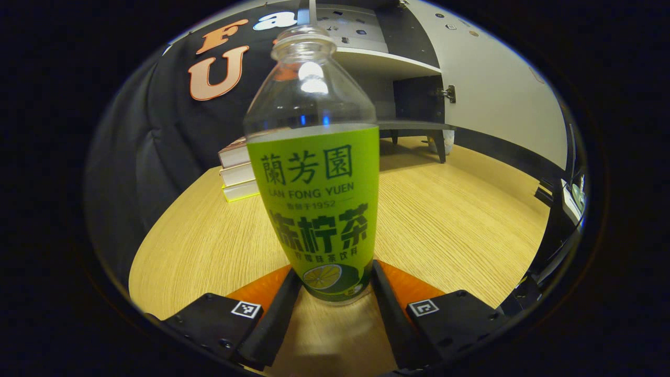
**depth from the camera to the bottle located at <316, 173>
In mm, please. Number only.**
64

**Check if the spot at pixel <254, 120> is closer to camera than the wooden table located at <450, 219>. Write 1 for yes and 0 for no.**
1

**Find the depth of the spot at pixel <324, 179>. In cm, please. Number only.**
6.6

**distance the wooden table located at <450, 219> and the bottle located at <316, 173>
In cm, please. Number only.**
22.7

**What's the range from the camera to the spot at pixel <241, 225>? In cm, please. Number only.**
23.2

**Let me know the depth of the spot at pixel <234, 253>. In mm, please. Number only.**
179

